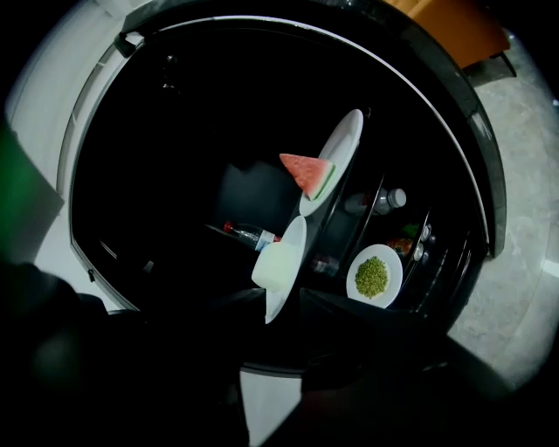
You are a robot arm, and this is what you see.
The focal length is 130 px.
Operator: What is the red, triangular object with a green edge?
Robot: It is a slice of watermelon.
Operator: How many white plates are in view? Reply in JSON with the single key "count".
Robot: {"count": 3}
Operator: What distance is the watermelon at column 308, row 174 from the camera at? No need to be exact. Spell it out.
Robot: Six inches
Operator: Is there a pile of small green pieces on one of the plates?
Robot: Yes, one of the plates holds a pile of small green pieces.
Operator: What depth does the camera see the pale block at column 278, row 265 at? No need to be exact. Spell it out.
Robot: Six inches
Operator: distance from camera to pixel column 258, row 238? No need to be exact. Spell it out.
Robot: Fourteen inches
